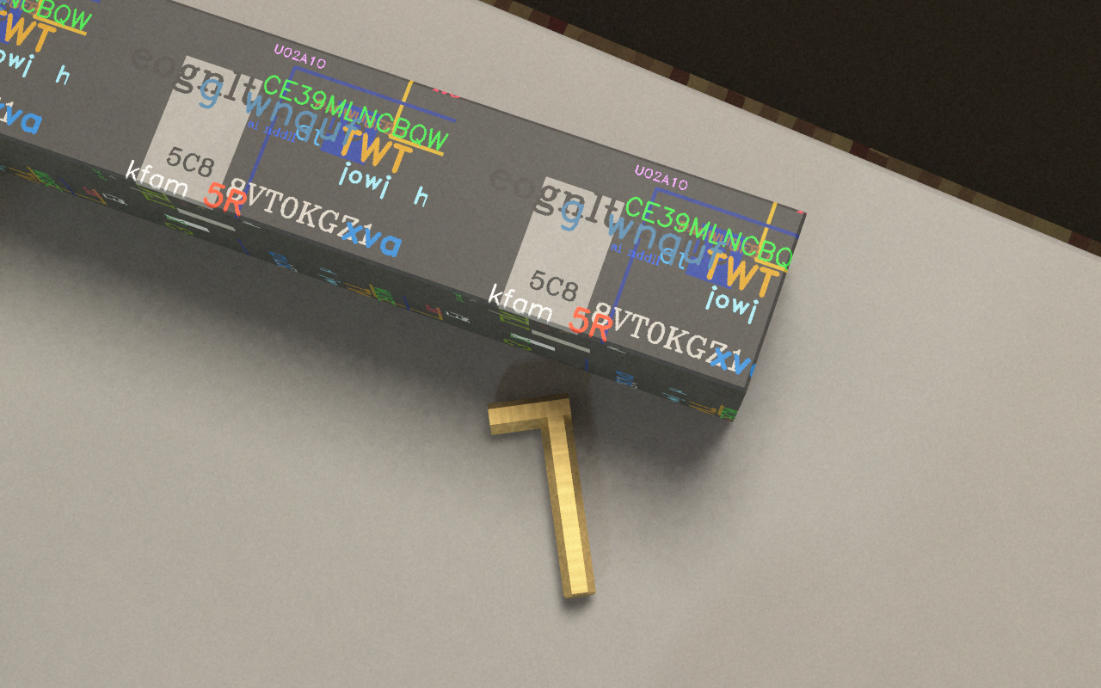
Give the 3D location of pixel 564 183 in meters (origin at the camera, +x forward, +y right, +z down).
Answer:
(0.465, 0.003, -0.036)

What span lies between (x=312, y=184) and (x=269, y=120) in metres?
0.02

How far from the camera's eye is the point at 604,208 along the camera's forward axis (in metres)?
0.46

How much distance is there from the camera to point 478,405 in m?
0.50

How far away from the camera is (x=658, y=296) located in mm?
460

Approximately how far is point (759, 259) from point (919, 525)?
3.09 inches

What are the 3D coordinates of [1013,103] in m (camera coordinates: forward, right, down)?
(1.184, 0.263, -0.136)

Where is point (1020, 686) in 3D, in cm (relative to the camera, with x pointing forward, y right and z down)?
(48.1, 10.8, 7.9)

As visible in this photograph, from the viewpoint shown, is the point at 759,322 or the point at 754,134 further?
the point at 754,134

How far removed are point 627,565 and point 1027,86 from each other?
73.4cm

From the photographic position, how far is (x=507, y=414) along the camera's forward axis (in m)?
0.49

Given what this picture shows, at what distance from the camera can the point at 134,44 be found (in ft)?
1.55

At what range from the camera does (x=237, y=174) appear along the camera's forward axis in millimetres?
467

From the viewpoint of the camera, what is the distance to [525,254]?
462 mm

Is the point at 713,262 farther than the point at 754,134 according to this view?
No

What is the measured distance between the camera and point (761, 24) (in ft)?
4.04

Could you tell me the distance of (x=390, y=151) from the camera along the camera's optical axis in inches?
18.40

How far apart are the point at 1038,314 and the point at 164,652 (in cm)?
22.1

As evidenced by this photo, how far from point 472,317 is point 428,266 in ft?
0.08

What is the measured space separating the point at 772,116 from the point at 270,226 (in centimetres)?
92.5
